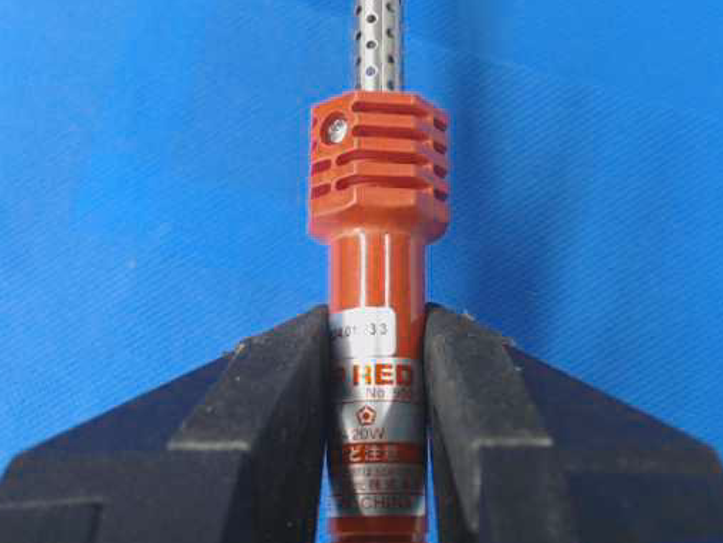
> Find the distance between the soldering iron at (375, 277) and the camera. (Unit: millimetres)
152
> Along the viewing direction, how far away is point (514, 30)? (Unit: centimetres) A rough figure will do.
19
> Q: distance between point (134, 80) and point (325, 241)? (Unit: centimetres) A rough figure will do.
7
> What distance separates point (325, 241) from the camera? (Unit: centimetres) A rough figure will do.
16
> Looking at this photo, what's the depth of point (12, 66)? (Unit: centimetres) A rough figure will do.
20
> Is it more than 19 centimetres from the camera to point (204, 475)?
No
